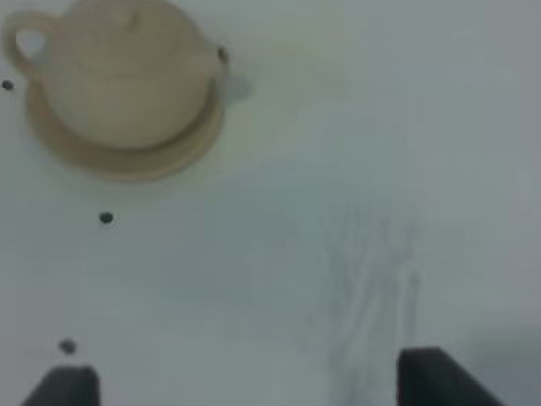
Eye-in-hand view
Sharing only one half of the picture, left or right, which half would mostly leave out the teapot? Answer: Right.
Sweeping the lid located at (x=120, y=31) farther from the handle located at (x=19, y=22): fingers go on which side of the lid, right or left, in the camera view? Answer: Left.
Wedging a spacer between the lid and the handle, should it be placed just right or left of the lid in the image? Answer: Left.
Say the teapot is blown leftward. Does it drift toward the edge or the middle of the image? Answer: The edge.
